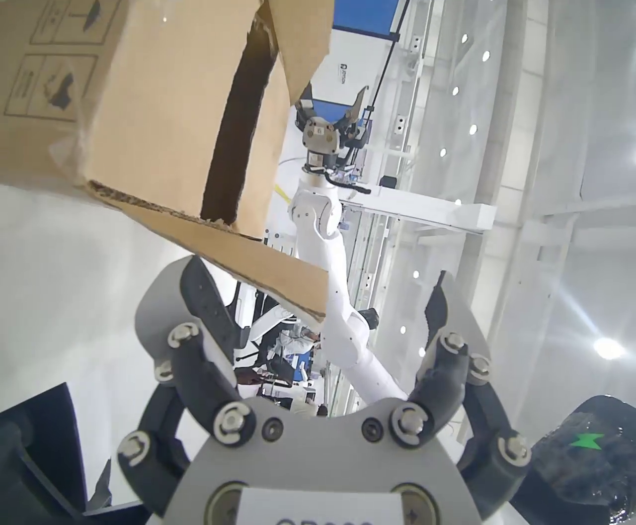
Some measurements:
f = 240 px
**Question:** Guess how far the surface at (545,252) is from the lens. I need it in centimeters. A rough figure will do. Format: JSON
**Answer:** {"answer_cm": 669}

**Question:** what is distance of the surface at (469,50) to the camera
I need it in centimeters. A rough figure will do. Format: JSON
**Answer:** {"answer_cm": 649}

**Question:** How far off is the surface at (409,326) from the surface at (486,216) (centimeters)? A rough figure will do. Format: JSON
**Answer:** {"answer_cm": 435}

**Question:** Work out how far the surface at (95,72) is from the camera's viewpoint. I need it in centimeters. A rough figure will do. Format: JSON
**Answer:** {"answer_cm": 9}

